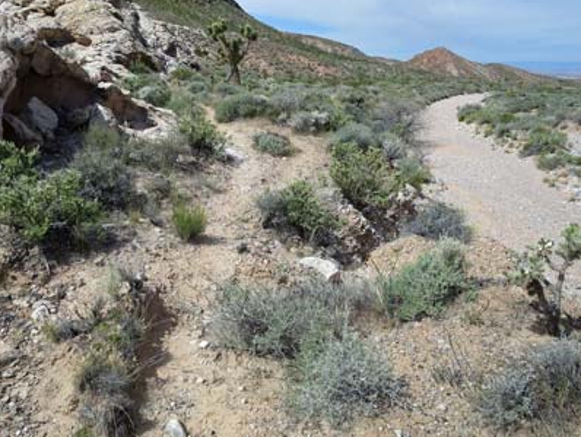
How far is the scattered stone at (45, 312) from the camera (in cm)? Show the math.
Edge pixels: (31, 311), (57, 311)
Real span ~ 23.6 cm
Span in pixels = 57 - 31 = 26 px
Focal length ~ 430 px
Distance = focal length * real span / span in pixels = 430 * 23.6 / 26 = 390.3 cm
